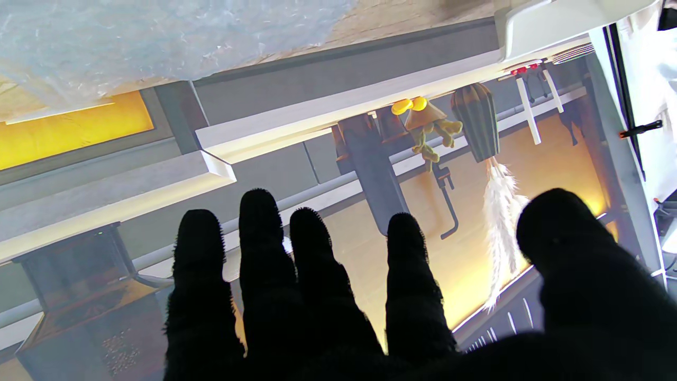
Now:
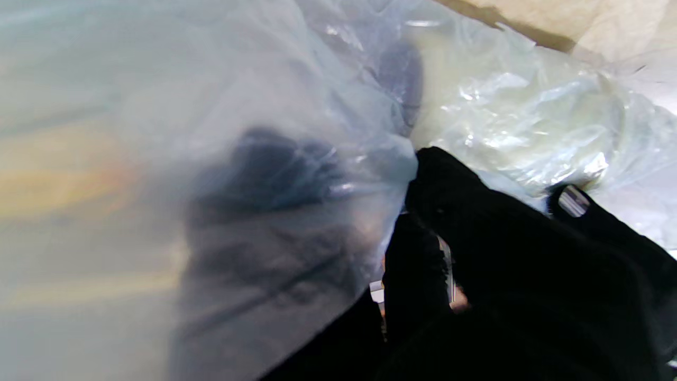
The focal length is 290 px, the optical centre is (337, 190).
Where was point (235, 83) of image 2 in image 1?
out of view
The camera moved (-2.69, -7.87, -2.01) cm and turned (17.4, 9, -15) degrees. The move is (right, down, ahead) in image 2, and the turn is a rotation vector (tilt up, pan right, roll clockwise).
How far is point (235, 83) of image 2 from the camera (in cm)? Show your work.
Match in image 1: out of view, so can't triangulate
Depth by eye ≈ 8.9 cm
